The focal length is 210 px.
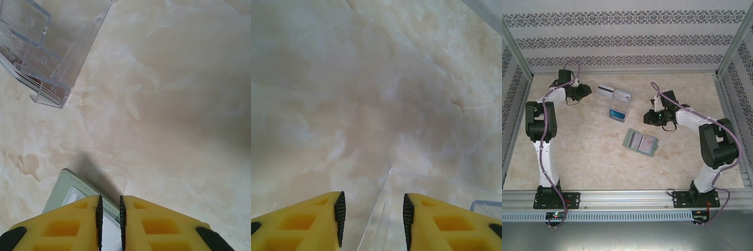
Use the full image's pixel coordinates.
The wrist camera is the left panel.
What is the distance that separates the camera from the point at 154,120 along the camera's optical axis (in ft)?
0.477

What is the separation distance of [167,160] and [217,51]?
0.074 meters

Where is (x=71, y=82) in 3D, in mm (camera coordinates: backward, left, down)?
(-184, 49, -39)

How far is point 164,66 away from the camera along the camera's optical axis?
0.140 meters

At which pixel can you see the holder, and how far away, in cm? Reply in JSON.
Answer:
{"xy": [66, 188], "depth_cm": 17.0}

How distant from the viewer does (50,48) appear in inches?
7.71

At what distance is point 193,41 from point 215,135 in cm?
5.9

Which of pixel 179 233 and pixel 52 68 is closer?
pixel 179 233

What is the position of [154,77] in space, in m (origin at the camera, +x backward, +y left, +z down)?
(-0.144, -0.020, -0.033)

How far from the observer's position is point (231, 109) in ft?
0.399

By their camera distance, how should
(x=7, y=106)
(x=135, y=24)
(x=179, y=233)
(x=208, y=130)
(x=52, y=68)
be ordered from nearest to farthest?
1. (x=179, y=233)
2. (x=208, y=130)
3. (x=135, y=24)
4. (x=52, y=68)
5. (x=7, y=106)

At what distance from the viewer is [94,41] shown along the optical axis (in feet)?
0.554

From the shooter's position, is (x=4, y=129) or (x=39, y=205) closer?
(x=39, y=205)

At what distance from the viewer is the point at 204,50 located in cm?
12.7

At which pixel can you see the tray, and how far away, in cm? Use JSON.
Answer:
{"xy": [47, 57], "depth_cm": 19.9}

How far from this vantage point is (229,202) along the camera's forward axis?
12.4 centimetres

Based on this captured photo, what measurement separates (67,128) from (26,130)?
65 millimetres

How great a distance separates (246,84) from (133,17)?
0.089m

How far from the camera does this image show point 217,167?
0.127 meters
